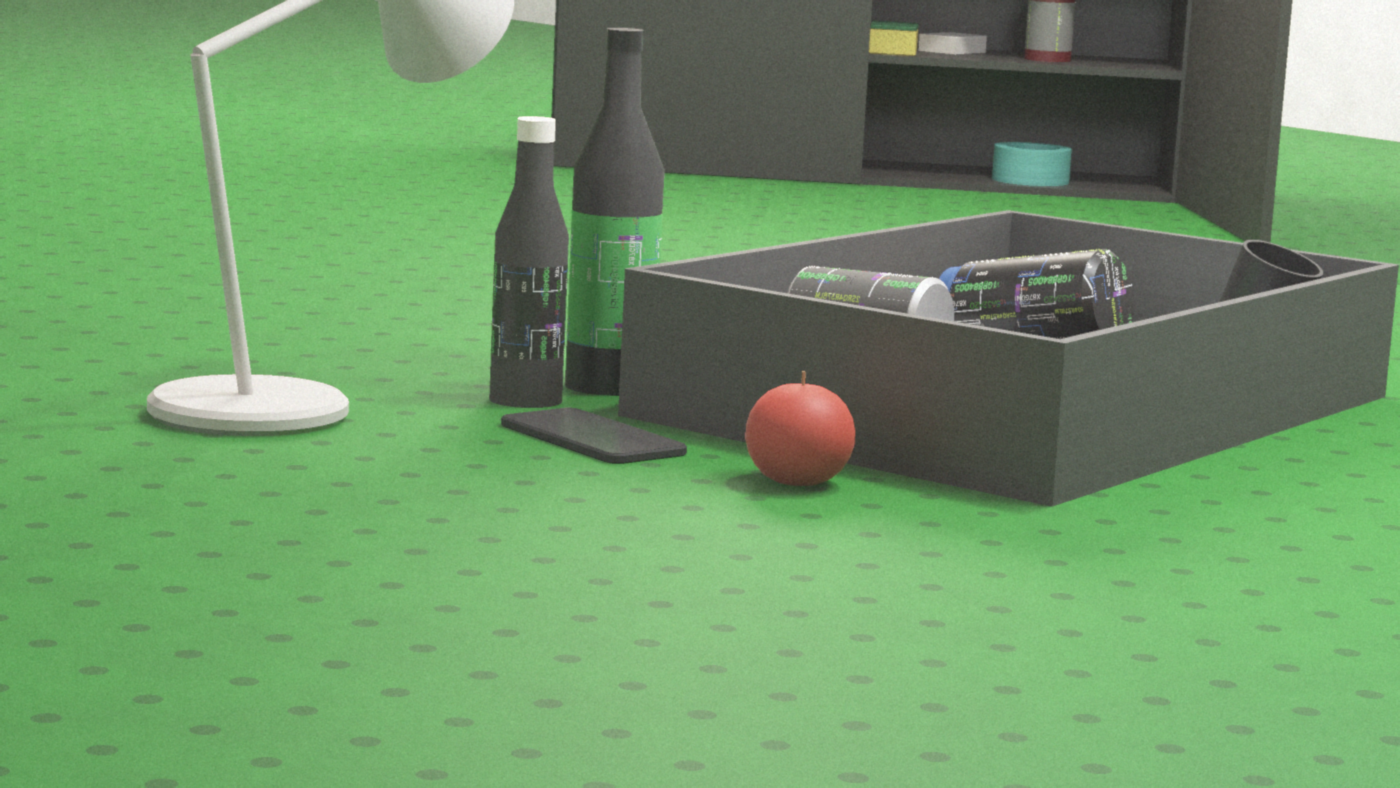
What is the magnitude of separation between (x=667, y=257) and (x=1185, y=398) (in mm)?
1023

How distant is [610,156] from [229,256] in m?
0.341

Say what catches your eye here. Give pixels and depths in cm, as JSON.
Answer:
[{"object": "bottle", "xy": [611, 219], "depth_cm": 224.6}, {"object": "phone", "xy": [594, 435], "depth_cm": 208.5}]

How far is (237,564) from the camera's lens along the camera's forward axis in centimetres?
170.7

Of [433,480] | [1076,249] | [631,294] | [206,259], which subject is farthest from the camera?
[206,259]

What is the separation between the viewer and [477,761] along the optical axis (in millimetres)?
1370

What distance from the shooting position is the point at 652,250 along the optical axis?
2.268 m

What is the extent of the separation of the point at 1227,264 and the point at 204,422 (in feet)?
3.211

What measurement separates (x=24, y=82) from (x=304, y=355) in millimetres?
2386

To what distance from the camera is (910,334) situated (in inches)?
79.57

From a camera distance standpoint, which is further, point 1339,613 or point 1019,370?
point 1019,370

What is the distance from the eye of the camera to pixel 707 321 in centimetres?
213.2

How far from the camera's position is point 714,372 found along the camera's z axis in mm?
2135

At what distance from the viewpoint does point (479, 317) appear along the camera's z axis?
2.607m

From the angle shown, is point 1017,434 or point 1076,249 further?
point 1076,249

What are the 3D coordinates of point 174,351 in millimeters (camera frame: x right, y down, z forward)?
(-456, -37, 2368)

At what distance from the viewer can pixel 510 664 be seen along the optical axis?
1531mm

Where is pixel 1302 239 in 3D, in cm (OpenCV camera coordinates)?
(76.1, -19.5, 345.2)
